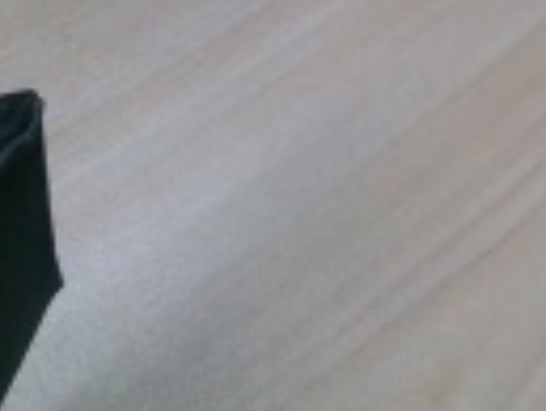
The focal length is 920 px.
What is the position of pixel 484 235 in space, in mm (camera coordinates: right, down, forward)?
(39, 5, 171)

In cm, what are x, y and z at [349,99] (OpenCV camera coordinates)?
(1.5, -2.1, 17.8)

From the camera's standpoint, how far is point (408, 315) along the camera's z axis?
0.161 m

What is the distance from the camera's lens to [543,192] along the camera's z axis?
177 mm

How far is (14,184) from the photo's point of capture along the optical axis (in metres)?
0.092

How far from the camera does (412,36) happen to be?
18.8 cm

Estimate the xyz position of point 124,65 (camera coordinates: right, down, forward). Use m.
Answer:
(-0.028, -0.026, 0.171)

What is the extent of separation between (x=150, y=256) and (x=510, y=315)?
0.064 m

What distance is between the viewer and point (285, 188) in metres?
0.167

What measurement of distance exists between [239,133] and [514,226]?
0.054 m

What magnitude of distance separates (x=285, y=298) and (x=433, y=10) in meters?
0.074

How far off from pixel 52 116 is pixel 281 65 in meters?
0.045

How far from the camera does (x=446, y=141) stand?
17.8 centimetres

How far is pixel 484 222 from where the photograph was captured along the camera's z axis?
0.172 m

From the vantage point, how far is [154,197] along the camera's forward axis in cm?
16.1

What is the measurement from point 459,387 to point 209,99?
0.067 meters

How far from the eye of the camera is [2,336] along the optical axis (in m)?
0.091
